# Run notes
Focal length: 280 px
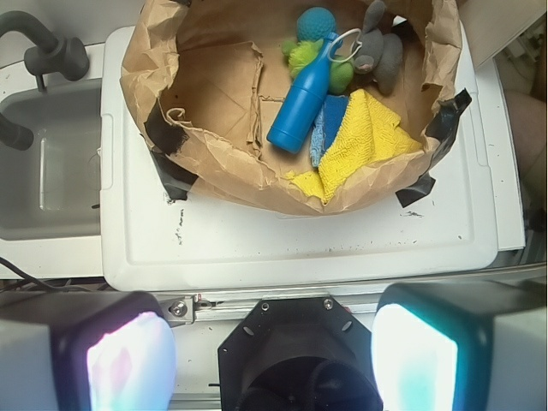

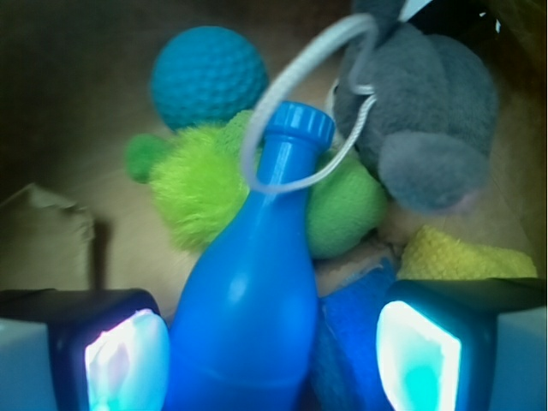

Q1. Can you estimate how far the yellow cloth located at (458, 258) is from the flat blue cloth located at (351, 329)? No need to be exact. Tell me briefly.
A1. Around 4 cm.

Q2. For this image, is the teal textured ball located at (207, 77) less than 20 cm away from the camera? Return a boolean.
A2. true

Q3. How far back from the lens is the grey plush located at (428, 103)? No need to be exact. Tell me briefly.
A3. It's 6 cm away.

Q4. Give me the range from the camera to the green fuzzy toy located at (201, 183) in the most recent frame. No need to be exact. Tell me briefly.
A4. 7 cm from the camera.

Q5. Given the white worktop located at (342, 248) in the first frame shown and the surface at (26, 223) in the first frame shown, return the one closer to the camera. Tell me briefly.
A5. The white worktop located at (342, 248) in the first frame shown is closest.

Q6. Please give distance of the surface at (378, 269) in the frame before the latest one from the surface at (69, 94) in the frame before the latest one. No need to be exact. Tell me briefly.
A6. Looks like 41 cm.

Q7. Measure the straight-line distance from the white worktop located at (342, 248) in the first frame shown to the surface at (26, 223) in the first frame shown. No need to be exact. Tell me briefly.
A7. Around 40 cm, point to point.

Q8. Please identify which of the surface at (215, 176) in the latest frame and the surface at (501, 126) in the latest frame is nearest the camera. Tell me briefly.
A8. The surface at (215, 176) in the latest frame is in front.

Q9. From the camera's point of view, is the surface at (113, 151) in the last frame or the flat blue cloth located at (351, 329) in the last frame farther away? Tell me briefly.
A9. The surface at (113, 151) in the last frame is further away.

